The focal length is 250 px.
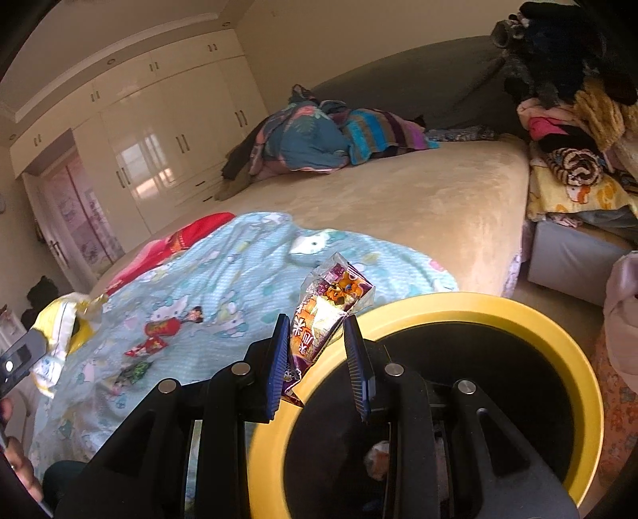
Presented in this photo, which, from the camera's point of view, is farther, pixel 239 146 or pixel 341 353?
pixel 239 146

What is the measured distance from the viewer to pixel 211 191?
2.642 metres

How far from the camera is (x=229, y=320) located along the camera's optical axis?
0.346 metres

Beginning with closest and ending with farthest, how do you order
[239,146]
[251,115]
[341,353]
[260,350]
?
[260,350], [341,353], [239,146], [251,115]

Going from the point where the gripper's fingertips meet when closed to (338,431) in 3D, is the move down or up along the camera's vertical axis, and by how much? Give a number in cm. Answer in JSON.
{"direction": "down", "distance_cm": 9.9}

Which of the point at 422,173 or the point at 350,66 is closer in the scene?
the point at 422,173

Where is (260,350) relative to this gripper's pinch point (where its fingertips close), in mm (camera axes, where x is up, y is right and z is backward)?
(2, -23, 40)

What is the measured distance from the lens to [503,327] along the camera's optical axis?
0.164 m

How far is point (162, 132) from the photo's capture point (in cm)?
208.2

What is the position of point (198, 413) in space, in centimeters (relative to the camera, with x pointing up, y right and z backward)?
(-4.8, -3.8, -6.0)

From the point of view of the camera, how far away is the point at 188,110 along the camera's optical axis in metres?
2.171

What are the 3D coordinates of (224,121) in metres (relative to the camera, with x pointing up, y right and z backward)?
(1.706, -1.129, -2.481)

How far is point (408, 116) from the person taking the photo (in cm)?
126.4

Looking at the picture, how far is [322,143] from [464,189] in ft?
2.351

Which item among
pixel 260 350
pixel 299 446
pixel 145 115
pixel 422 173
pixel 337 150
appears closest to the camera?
pixel 260 350

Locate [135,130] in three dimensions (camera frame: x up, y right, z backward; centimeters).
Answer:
(146.4, -202.7, -186.9)

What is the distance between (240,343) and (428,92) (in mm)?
1539

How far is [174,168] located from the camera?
7.535ft

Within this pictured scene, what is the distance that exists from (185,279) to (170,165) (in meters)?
2.519

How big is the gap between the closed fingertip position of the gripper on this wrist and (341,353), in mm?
83

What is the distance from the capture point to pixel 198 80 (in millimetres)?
2103

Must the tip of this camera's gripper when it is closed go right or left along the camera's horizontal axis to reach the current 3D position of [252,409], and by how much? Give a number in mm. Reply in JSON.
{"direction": "left", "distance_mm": 20}

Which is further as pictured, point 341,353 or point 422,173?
point 422,173

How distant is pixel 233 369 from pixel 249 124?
3252mm

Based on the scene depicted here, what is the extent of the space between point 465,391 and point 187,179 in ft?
9.830

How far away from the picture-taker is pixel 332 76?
1752 mm

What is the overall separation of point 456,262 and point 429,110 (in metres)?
1.271
